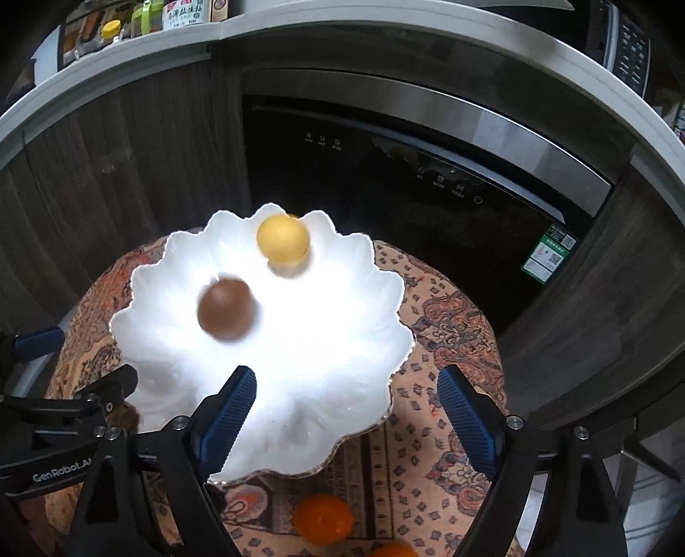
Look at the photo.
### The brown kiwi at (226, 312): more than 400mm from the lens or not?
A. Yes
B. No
B. No

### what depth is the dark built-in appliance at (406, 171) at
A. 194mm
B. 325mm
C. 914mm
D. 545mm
B. 325mm

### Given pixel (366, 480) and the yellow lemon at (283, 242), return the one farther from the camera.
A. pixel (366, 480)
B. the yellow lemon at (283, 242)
B. the yellow lemon at (283, 242)

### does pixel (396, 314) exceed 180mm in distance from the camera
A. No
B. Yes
B. Yes

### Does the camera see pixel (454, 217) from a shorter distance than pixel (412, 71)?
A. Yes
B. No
B. No

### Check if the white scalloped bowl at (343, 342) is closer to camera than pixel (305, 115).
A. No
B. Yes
B. Yes

